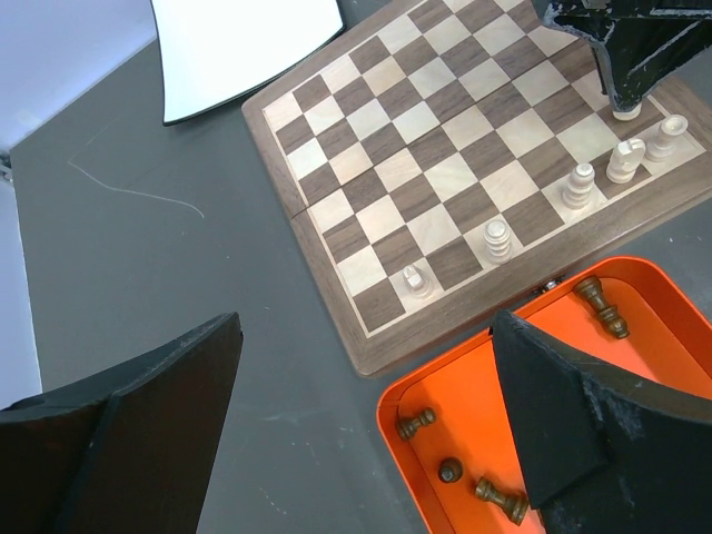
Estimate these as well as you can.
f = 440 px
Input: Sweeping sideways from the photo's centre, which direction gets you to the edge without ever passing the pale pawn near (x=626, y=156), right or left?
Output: Left.
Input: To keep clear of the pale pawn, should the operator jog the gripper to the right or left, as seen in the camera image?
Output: Left.
